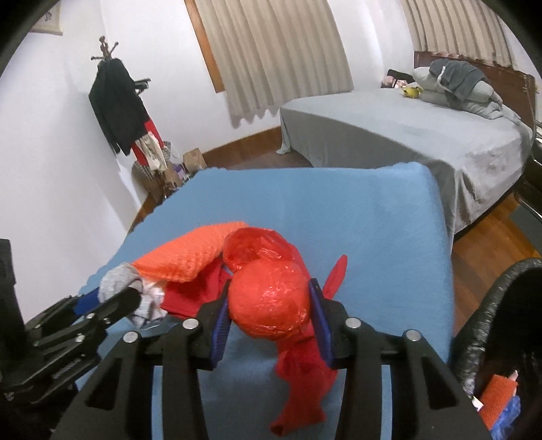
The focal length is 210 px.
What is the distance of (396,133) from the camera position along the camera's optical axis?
0.615 m

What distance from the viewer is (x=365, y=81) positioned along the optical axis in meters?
2.089

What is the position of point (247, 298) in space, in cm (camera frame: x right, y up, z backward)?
(-1.1, -3.2, -9.4)

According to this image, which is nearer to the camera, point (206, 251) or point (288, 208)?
point (206, 251)

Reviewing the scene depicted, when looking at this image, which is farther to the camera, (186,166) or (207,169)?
(186,166)

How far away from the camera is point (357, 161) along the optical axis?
0.906 meters

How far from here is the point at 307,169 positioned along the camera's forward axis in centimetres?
38.6

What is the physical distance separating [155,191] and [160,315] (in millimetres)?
1921

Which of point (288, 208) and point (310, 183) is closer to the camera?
point (288, 208)

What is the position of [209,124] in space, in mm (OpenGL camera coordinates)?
(-699, 1209, -2067)

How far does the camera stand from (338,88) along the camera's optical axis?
6.728 feet

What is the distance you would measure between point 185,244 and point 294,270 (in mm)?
151

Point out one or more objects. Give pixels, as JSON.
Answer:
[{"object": "black-lined bin", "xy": [491, 311]}, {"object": "coat rack", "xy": [103, 49]}]

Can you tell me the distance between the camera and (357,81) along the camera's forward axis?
2.081 meters

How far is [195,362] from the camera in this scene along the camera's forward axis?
0.062 meters

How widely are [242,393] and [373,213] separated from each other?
259 mm

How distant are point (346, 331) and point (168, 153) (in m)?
2.046

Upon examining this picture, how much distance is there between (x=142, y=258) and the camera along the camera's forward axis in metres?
0.195
